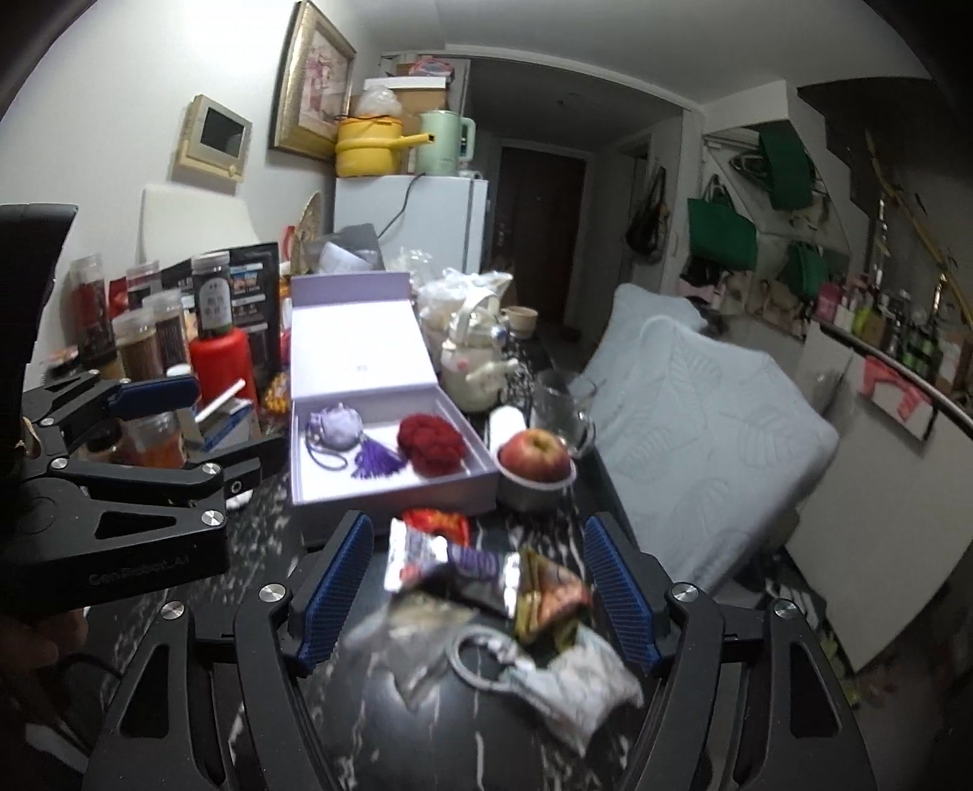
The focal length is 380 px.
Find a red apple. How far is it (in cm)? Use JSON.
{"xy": [532, 454], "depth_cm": 38.9}
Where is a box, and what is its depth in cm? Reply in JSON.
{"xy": [359, 353], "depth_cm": 56.8}
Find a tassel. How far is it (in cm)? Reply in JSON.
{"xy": [373, 462], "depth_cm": 46.5}
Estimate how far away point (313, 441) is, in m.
0.491
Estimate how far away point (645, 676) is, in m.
0.243
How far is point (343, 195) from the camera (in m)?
1.029
